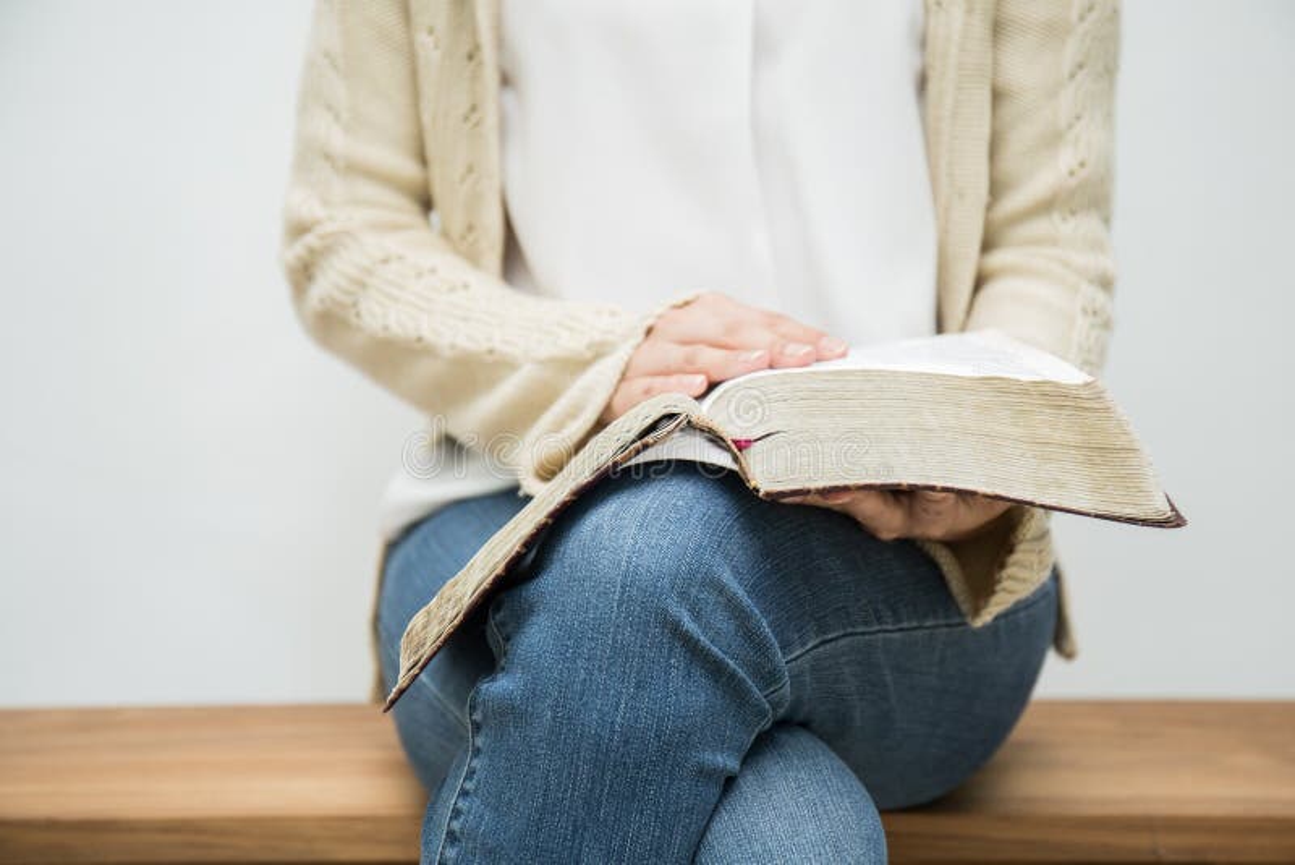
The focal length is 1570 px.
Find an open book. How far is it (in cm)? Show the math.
Position in the image: (857, 447)
Edges: (410, 622), (1109, 402)
Apparent span = sqrt((1109 - 410)^2 + (622 - 402)^2) = 733 px
Physical span: about 33.0 cm
Depth = focal length * physical span / apparent span = 1570 * 33.0 / 733 = 70.7 cm
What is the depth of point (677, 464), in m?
0.729
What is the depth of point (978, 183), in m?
0.951
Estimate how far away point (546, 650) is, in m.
0.666
